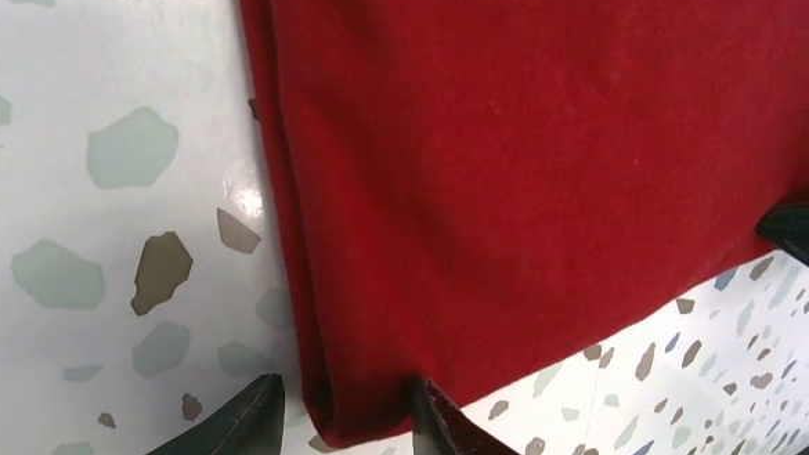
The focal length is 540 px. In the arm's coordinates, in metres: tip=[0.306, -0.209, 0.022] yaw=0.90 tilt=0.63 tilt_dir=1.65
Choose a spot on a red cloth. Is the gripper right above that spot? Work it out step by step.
Red cloth: at (524, 150)
Going straight down, the gripper lands at: (345, 385)
Offset right in the picture ≈ 0.057 m
Offset up in the picture ≈ 0.059 m
Picture right, in the arm's axes = (cos(yaw), sin(yaw)) = (cos(0.90), sin(0.90)) = (0.622, 0.783)
Picture up, in the arm's axes = (-sin(yaw), cos(yaw)) = (-0.783, 0.622)
Move = offset right × picture right + offset up × picture up = 0.057 × (0.622, 0.783) + 0.059 × (-0.783, 0.622) = (-0.011, 0.081) m
New position = tip + move = (0.306, -0.209) + (-0.011, 0.081) = (0.295, -0.128) m
Length of the move = √((-0.011)² + 0.081²) = 0.082 m
Lined up (within 0.02 m)? 0.082 ≥ 0.02, so no
